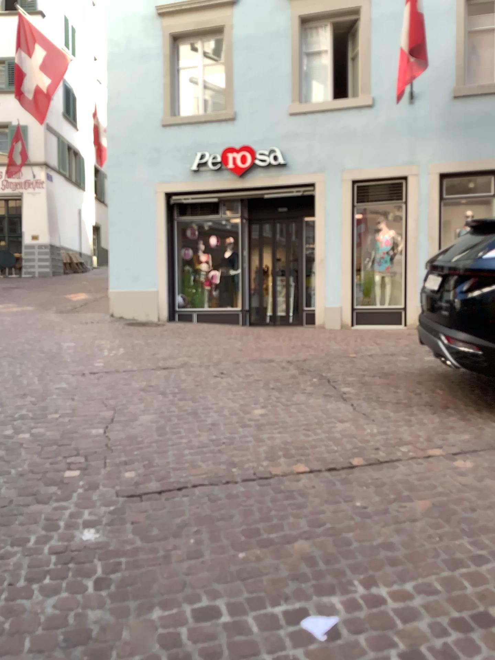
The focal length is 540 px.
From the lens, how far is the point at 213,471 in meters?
3.29

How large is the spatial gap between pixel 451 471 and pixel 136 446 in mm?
2008

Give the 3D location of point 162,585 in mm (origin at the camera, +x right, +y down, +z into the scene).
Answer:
(-349, 1041, 2203)

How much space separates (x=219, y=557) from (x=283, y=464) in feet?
3.52

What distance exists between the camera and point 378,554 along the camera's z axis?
7.83ft

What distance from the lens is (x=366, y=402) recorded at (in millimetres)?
4629

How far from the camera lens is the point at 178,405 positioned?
4566 millimetres

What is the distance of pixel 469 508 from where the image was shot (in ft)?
9.14

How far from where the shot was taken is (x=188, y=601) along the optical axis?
2098 mm

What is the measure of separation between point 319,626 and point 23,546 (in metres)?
1.39

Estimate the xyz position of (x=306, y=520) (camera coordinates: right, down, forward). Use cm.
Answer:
(29, 96, 270)

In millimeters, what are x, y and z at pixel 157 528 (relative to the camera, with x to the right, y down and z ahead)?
(-444, 975, 2648)

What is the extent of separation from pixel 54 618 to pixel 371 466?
6.52 feet

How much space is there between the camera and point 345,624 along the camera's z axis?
1.96 m

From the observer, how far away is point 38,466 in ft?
11.0

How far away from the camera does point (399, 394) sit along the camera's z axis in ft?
15.9
